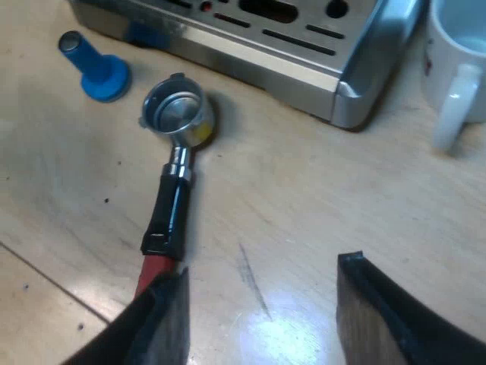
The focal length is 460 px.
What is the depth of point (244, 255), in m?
0.389
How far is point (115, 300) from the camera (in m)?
0.404
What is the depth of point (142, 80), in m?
0.468
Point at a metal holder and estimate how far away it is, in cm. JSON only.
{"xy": [178, 114], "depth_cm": 42.2}
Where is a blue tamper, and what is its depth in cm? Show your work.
Location: (95, 70)
Edge pixels: (58, 48), (127, 91)
Size in pixels = sqrt((127 - 58)^2 + (91 - 48)^2) = 81 px
Physical size ≈ 7.4 cm
Distance from the camera = focal length * physical size / size in pixels = 460 * 7.4 / 81 = 42.0 cm
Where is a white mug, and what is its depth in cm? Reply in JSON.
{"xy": [456, 68], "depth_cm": 31.8}
